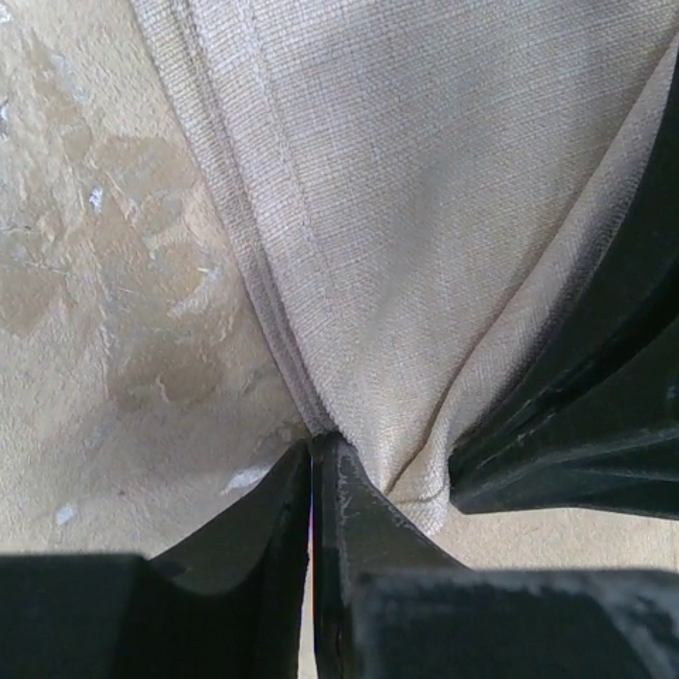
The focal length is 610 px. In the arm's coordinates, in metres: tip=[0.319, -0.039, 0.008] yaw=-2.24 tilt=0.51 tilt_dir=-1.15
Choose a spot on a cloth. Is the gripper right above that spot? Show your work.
Cloth: at (420, 133)
Going straight down, the gripper lands at: (318, 442)
Error right in the image: about 0.022 m
Error up in the image: about 0.072 m
Image right, in the arm's axes = (cos(yaw), sin(yaw)) = (cos(-2.24), sin(-2.24)) = (-0.620, -0.784)
Image up, in the arm's axes = (-sin(yaw), cos(yaw)) = (0.784, -0.620)
Move = error right * image right + error up * image up = 0.022 * (-0.620, -0.784) + 0.072 * (0.784, -0.620) = (0.043, -0.062) m
Target = tip + move = (0.319, -0.039) + (0.043, -0.062) = (0.362, -0.101) m
Length of the move = sqrt(0.043^2 + (-0.062)^2) = 0.075 m
Lined up (within 0.02 m)? 0.075 >= 0.02, so no
